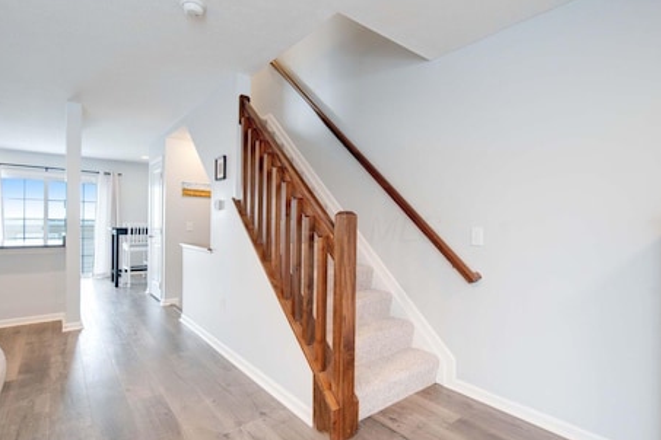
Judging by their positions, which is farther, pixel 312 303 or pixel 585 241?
pixel 312 303

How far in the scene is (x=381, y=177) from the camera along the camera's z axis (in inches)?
111

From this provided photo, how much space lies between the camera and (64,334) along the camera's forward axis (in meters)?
3.61

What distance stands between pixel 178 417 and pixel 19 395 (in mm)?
1134

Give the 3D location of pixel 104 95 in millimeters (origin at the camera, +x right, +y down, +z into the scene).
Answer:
(-2193, -1209, 3613)

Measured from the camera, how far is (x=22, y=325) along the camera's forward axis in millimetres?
3950

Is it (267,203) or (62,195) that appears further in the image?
(62,195)

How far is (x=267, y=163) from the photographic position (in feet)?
8.46

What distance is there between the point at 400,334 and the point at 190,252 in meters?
2.41

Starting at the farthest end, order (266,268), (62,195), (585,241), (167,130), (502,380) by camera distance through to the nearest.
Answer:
(62,195) → (167,130) → (266,268) → (502,380) → (585,241)

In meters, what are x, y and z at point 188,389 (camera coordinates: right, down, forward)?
(-0.93, 1.13, 2.37)

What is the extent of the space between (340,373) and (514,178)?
4.85 feet

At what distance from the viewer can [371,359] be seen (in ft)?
7.58

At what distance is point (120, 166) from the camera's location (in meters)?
7.71

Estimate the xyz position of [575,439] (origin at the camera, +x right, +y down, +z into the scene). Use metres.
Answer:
(1.27, 1.14, 1.75)

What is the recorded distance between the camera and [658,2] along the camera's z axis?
1552mm

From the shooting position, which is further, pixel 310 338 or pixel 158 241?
pixel 158 241

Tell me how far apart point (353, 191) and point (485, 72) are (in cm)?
144

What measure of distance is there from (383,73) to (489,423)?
8.55 ft

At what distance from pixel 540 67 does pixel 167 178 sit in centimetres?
439

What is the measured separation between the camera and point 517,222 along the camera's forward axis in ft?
6.64

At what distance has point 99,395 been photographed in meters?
2.32

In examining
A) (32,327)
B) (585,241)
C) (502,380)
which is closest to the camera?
(585,241)
